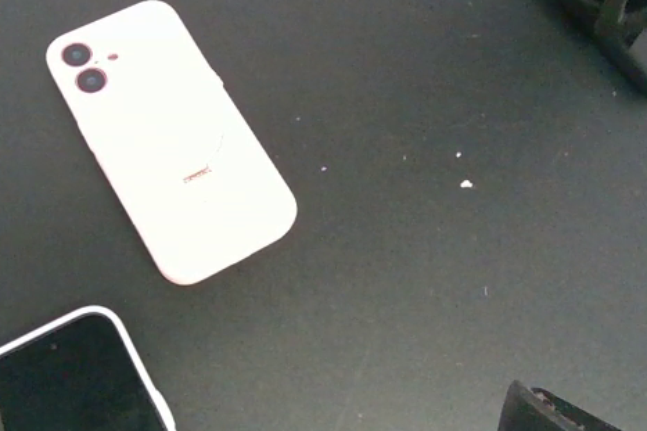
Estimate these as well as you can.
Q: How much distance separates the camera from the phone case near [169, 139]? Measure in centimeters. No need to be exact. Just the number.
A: 28
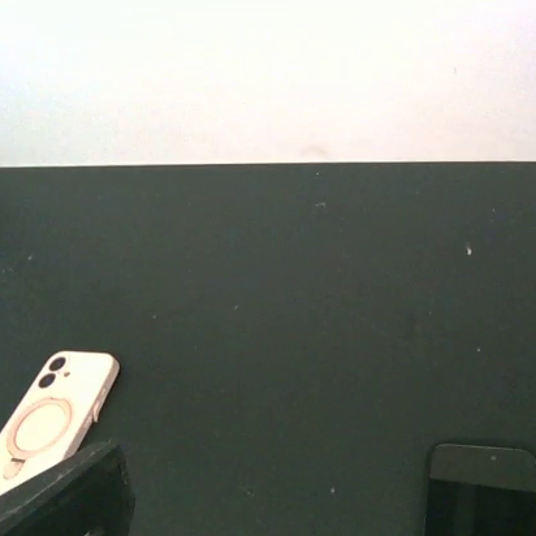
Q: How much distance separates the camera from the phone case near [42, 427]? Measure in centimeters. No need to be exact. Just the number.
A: 43
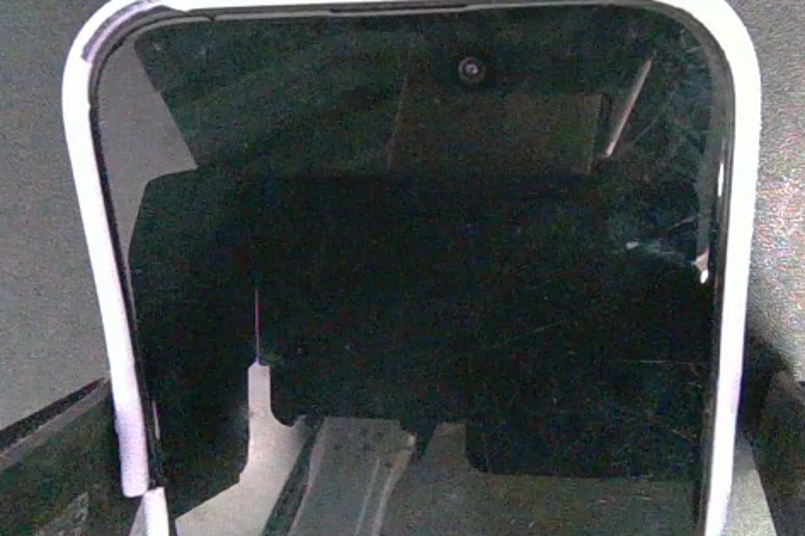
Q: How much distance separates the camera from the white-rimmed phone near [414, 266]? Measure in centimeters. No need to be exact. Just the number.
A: 8
